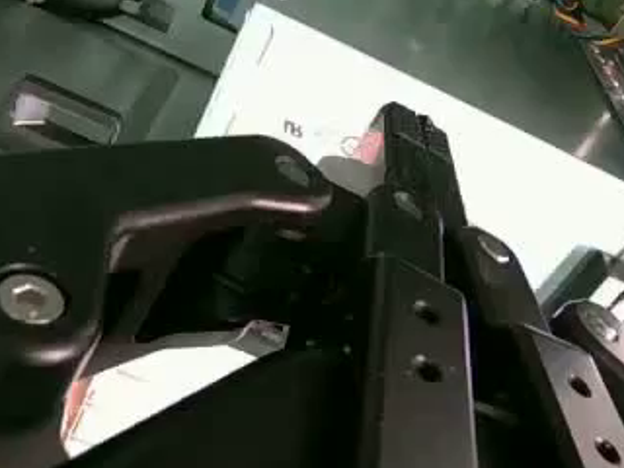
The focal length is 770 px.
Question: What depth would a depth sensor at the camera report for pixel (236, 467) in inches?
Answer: In this image, the depth of pixel (236, 467) is roughly 2.9 inches.

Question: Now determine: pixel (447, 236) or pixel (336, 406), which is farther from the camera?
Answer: Between pixel (447, 236) and pixel (336, 406), the greater distance from the camera belongs to pixel (447, 236).

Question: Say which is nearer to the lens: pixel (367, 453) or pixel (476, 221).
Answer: In the depth comparison of pixel (367, 453) and pixel (476, 221), the closer one is pixel (367, 453).

